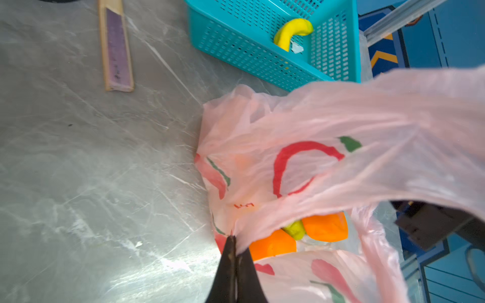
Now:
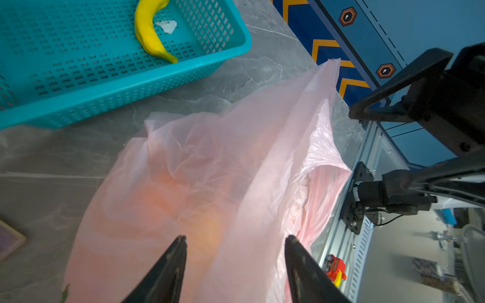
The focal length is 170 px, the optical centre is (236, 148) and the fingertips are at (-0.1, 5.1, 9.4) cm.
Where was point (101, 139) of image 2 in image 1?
[211, 75]
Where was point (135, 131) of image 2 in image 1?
[233, 89]
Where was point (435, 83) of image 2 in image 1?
out of view
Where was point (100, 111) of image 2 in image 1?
[231, 61]
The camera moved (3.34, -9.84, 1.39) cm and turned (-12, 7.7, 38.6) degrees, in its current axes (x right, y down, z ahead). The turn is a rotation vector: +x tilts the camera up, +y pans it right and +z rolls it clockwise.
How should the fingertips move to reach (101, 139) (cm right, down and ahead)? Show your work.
Same point in image 1: (211, 75)
Lens distortion: small, but non-square pixels can throw off triangulation
Depth by eye ≈ 25.4 cm
Right of the camera = (x - centre x) × depth / focal length = (101 - 236) × 25.4 / 170 = -20.2 cm
Down from the camera = (y - centre y) × depth / focal length = (139 - 148) × 25.4 / 170 = -1.3 cm
Offset = (right, down, depth) - fingertips = (-20.2, -1.3, 25.4) - (-0.1, 5.1, 9.4) = (-20.1, -6.4, 16.0) cm
Between the fingers? no
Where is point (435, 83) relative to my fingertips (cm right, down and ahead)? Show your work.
Same point in image 1: out of view, so can't triangulate
Depth by eye ≈ 15.7 cm
Right of the camera ≈ 18.4 cm
Down from the camera ≈ -5.6 cm
Offset = (right, down, depth) - fingertips = (18.4, -5.6, 15.7) - (-0.1, 5.1, 9.4) = (18.5, -10.7, 6.3) cm
Between the fingers? no
